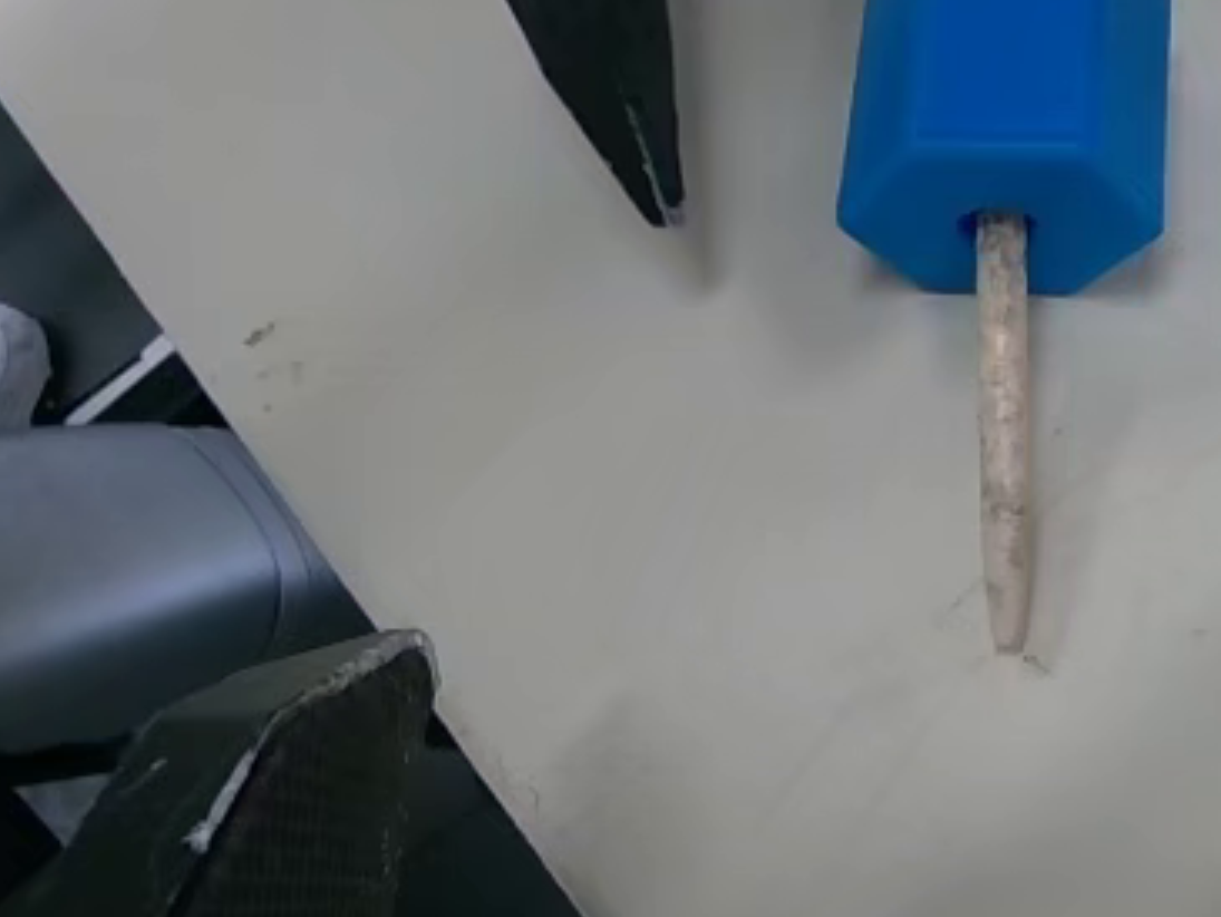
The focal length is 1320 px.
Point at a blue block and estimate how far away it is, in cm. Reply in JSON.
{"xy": [1018, 5], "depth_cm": 12.5}
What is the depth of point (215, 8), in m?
0.180
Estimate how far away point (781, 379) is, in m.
0.145
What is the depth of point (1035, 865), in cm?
12.6
